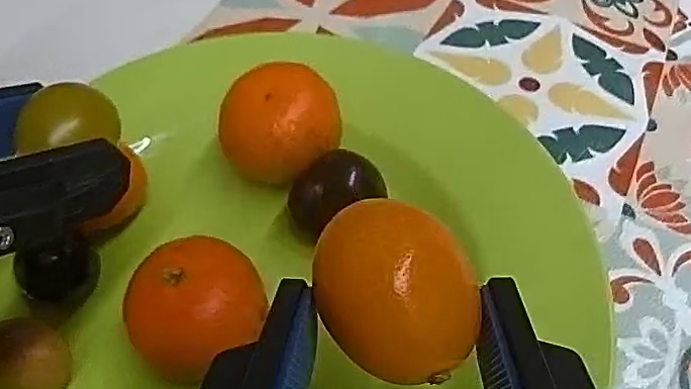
Operator: If you spun the picture half a turn, which of the orange @ column 395, row 289 or the tomato @ column 67, row 115 would sit higher in the frame?
Robot: the orange
Operator: A point further along the ray from the tomato @ column 67, row 115 past the orange @ column 395, row 289 lies on which side of the orange @ column 395, row 289, left or right?
Robot: right
Operator: With x counting up from the image's left edge, would assigning the tomato @ column 67, row 115's x to the orange @ column 395, row 289 by mistake give an x that is too small or too large?
Robot: too small
Operator: In a coordinate system for this image where y increases upward, would the tomato @ column 67, row 115 get a higher y value than the orange @ column 395, row 289?
Robot: yes
